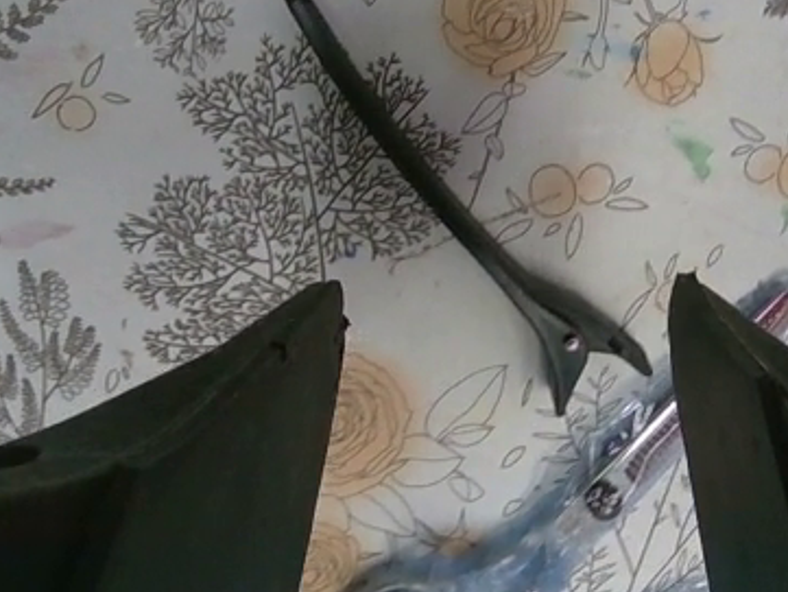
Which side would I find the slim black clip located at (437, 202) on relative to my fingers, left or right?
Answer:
I'd say left.
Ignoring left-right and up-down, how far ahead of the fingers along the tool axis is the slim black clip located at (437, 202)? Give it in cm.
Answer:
Around 3.9 centimetres to go.
